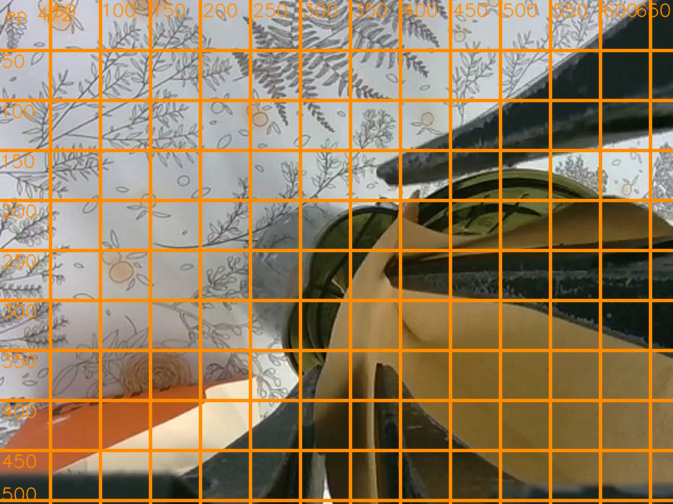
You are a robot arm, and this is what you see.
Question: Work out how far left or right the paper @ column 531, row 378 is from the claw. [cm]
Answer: 6 centimetres right

